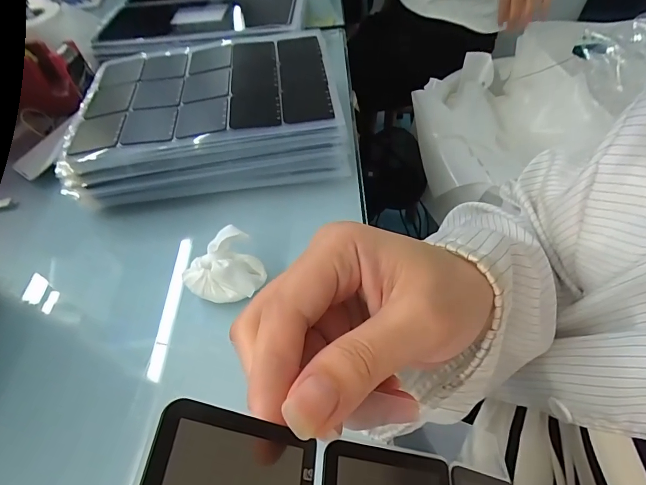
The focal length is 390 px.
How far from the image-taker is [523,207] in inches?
12.54

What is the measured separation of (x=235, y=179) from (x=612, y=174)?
30.7 centimetres

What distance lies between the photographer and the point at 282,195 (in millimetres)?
417

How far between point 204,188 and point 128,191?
0.252 feet

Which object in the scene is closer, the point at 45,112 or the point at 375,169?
the point at 45,112

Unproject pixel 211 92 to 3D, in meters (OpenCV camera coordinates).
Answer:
(-0.118, -0.159, 0.419)

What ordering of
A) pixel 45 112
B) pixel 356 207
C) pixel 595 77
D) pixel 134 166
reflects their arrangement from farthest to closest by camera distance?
pixel 595 77, pixel 45 112, pixel 356 207, pixel 134 166

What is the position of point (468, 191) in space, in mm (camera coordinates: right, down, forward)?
(256, -89, 695)

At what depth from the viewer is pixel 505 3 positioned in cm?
68.5

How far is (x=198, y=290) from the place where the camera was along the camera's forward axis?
322 mm

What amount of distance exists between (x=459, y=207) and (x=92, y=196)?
14.31 inches

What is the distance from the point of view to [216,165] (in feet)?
1.261

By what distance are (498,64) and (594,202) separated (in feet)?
2.781

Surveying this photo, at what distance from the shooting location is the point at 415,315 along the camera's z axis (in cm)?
13.4

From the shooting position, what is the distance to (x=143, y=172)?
385 mm

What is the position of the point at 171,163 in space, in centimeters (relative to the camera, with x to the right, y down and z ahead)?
(-14.6, -7.6, 38.0)

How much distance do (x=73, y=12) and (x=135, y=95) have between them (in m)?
0.285

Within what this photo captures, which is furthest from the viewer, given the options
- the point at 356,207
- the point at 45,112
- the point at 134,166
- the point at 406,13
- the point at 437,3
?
the point at 406,13

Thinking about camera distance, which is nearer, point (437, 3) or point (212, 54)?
point (212, 54)

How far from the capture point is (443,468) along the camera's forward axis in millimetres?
138

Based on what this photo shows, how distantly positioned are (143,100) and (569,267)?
1.406 ft

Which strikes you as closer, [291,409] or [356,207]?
[291,409]

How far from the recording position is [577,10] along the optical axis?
139.3 cm
